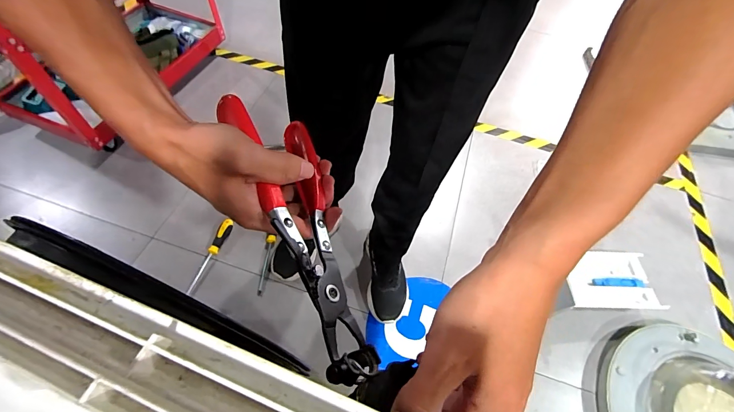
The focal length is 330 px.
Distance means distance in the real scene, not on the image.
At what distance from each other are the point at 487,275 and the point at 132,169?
1.31 m

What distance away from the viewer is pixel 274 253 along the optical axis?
923 millimetres

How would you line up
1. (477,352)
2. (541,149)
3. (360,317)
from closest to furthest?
1. (477,352)
2. (360,317)
3. (541,149)

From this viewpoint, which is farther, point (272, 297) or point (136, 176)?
point (136, 176)

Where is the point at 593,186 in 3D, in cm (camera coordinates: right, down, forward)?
(11.5, -1.0, 16.8)

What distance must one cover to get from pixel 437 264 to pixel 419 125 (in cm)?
54.8

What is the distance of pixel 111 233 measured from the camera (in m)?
0.98

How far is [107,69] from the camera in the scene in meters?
0.20

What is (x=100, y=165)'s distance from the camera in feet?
3.67

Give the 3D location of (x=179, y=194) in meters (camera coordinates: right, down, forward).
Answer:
(-0.576, -0.036, 1.016)

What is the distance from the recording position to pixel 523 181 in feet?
3.91

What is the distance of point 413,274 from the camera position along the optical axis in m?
0.96

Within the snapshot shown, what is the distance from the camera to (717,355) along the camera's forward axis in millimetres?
842

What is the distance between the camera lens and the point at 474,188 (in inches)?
45.47

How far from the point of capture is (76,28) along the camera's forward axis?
0.20 meters

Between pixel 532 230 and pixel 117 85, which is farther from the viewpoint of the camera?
pixel 117 85

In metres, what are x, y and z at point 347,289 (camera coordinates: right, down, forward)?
(-0.052, 0.226, 0.894)

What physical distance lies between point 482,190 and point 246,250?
2.592 feet

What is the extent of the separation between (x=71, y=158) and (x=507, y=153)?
161.5 centimetres

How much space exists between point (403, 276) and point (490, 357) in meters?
0.74

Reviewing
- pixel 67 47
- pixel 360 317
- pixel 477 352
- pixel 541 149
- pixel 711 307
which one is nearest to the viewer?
pixel 477 352

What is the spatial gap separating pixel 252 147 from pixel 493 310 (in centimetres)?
16.8
